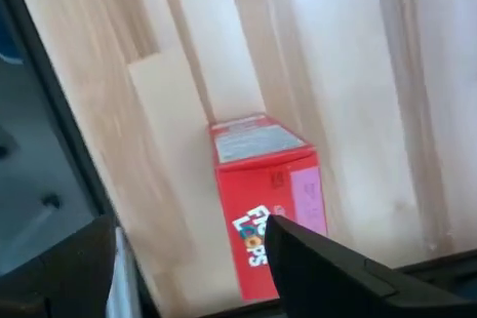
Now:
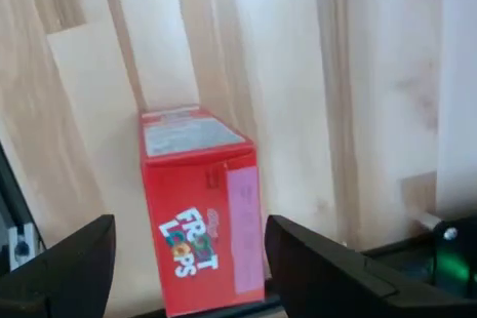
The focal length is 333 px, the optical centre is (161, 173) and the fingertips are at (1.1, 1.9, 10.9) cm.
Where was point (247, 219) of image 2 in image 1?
[312, 214]
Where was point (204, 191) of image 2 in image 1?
[270, 190]
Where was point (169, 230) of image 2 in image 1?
[242, 225]
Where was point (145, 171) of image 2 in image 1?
[218, 176]
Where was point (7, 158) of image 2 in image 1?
[97, 171]
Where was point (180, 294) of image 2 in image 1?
[254, 282]
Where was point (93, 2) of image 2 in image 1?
[165, 34]
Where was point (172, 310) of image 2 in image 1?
[250, 294]
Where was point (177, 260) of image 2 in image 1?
[250, 250]
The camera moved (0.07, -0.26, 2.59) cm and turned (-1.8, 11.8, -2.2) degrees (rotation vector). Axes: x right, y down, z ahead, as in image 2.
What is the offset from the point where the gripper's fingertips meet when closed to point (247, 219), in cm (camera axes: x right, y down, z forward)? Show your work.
In image 1: (312, 214)
Lens distortion: small
Corrected for the turn = (312, 214) rotated by (1.8, -11.8, 2.2) degrees = (234, 205)
Disparity in y = 205 − 219 = -14 px
Pixels from centre = 205 − 173 = 32 px
Depth = (focal length × move down − pixels from centre × move ahead) / disparity = (333 × (-0.26) − 32 × 2.59) / (-14) = (-86.58 − 82.88) / (-14) = -169.46 / (-14) = 12.1 cm
Right of the camera = (x − centre x) × depth / focal length = (247 − 161) × 12.1 / 333 = 3.1 cm
Down from the camera = (y − centre y) × depth / focal length = (219 − 173) × 12.1 / 333 = 1.7 cm
From the fingertips = (right, down, depth) − fingertips = (3.1, 1.7, 12.1) − (1.1, 1.9, 10.9) = (2.0, -0.2, 1.2) cm
Between the fingers? maybe
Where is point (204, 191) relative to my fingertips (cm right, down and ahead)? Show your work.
In image 1: (270, 190)
Lens distortion: small
Corrected for the turn = (270, 190) rotated by (1.8, -11.8, 2.2) degrees = (197, 182)
Disparity in y = 182 − 191 = -9 px, too small to triangulate
Depth ≈ 12.1 cm
Right of the camera = (x − centre x) × depth / focal length = (204 − 161) × 12.1 / 333 = 1.6 cm
Down from the camera = (y − centre y) × depth / focal length = (191 − 173) × 12.1 / 333 = 0.7 cm
From the fingertips = (right, down, depth) − fingertips = (1.6, 0.7, 12.1) − (1.1, 1.9, 10.9) = (0.5, -1.2, 1.2) cm
Between the fingers? no
